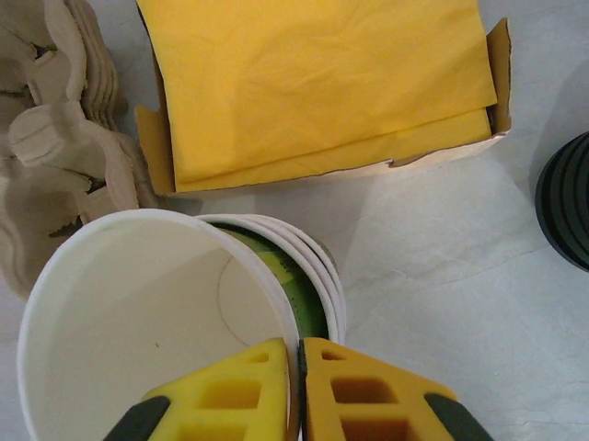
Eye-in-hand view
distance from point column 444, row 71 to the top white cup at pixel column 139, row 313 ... 202 millimeters.
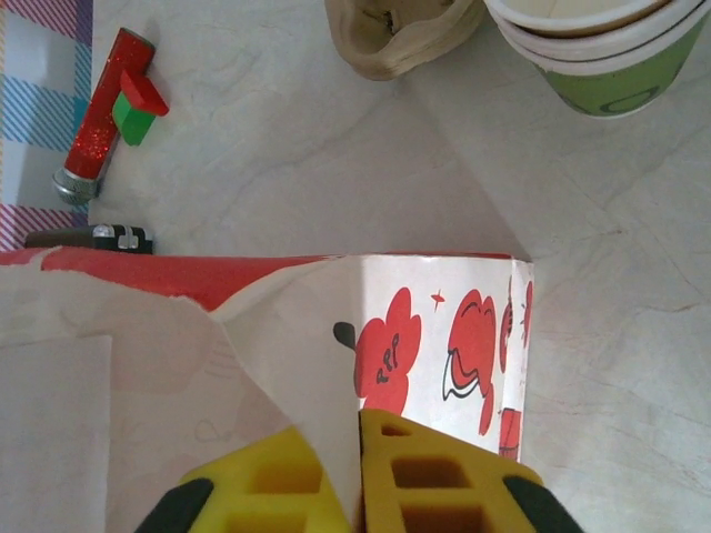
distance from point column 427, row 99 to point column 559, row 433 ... 249 millimeters.
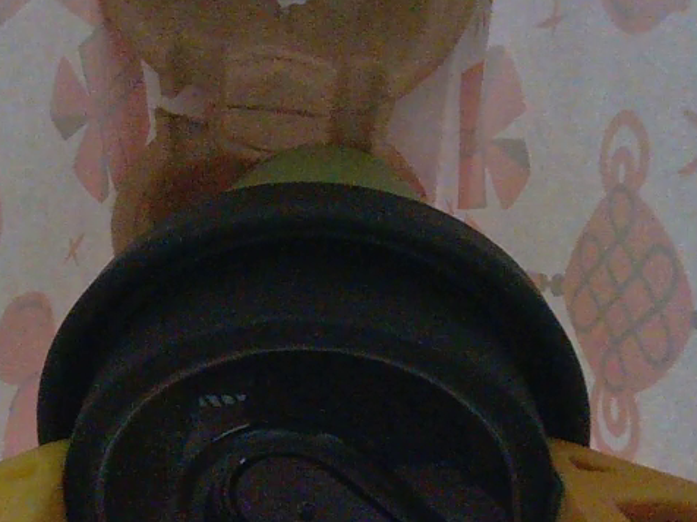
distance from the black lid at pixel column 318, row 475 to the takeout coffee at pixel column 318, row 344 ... 20 millimeters.
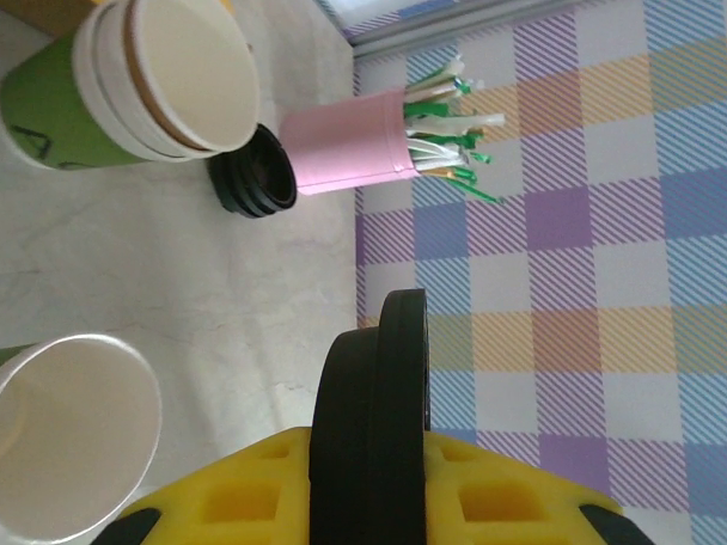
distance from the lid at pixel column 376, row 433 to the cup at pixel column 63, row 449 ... 226 millimeters.
